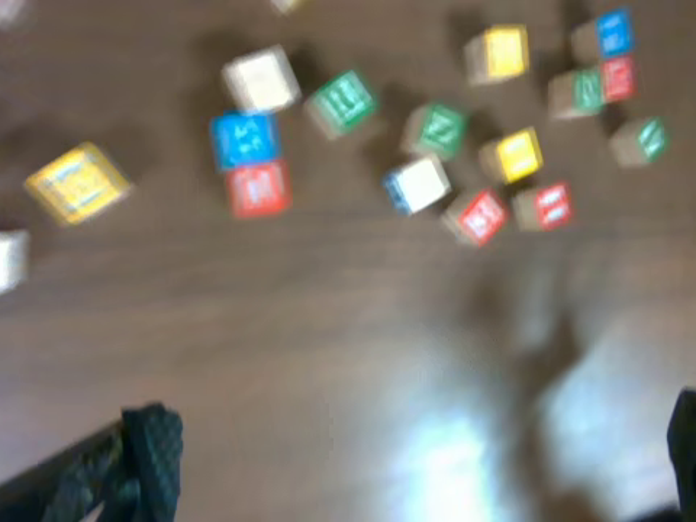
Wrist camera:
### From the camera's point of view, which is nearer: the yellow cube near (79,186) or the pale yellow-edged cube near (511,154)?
the yellow cube

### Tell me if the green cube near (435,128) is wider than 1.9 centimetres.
yep

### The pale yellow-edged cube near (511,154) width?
4.5 centimetres

